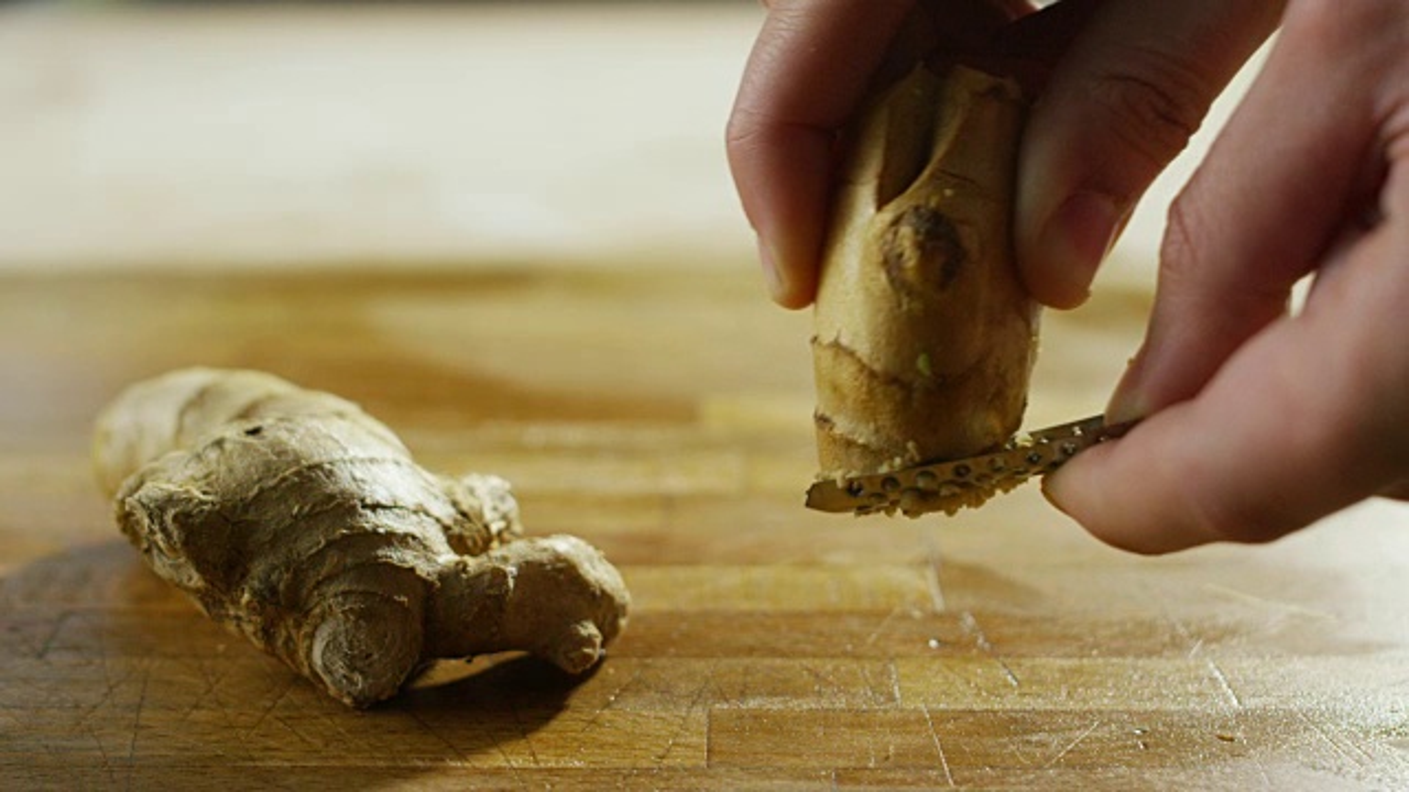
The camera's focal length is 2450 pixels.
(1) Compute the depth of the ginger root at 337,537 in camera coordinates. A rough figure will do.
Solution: 16 inches.
